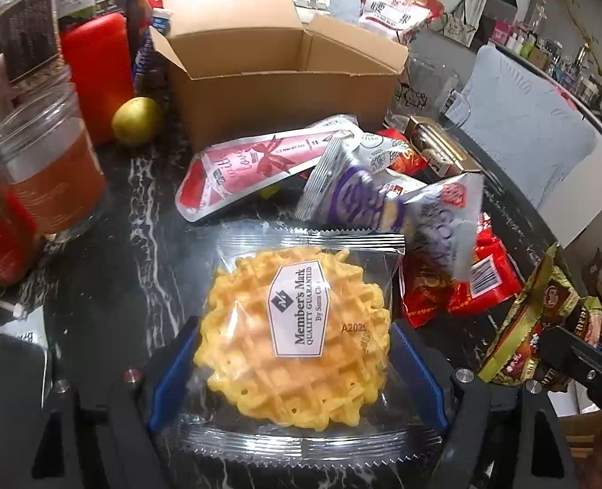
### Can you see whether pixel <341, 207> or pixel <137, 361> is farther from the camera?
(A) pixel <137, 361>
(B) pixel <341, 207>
B

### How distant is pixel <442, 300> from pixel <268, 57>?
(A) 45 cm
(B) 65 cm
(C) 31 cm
A

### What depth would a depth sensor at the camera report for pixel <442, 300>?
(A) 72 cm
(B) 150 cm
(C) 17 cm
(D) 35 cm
C

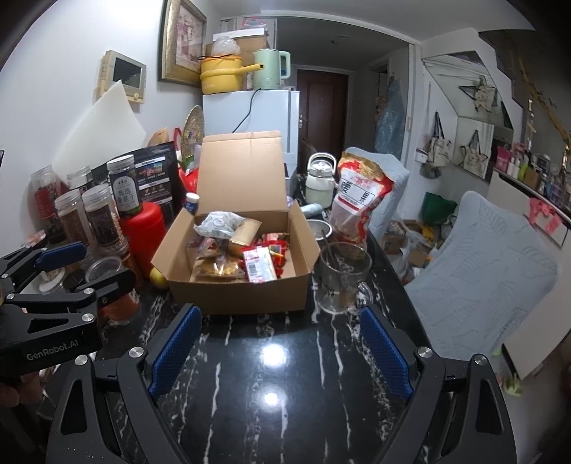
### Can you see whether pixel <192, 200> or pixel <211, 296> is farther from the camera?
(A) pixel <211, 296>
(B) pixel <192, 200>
B

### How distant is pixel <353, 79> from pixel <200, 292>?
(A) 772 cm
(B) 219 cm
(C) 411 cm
C

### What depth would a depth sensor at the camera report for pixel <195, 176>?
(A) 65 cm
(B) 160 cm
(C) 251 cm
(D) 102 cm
A

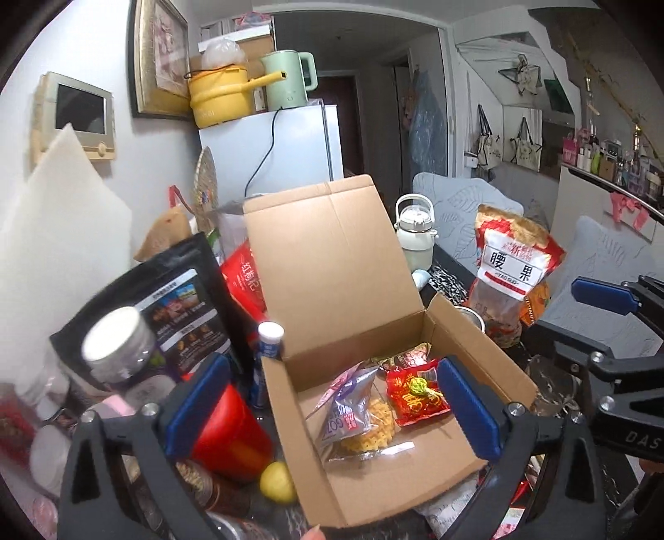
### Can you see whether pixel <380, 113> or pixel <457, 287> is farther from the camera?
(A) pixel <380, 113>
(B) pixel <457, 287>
A

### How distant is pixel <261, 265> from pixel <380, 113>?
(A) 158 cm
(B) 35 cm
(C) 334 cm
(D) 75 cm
C

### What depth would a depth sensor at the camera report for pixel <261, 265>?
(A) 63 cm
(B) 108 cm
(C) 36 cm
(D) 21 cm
C

